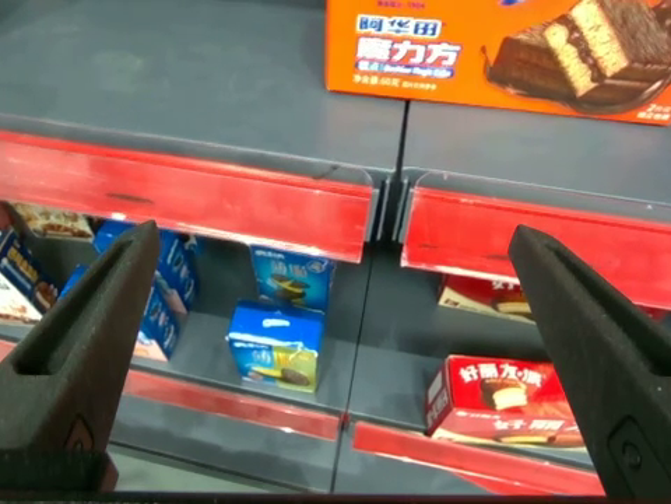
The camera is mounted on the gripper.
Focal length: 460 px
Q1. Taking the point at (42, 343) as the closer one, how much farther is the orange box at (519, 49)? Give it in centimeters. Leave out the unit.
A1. 14.0

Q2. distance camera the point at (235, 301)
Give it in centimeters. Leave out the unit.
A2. 61.8

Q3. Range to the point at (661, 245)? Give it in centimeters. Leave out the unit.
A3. 21.3

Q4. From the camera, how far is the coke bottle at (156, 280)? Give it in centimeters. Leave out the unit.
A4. not visible

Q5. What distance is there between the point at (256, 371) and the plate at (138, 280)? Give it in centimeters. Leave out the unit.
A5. can't see any plate

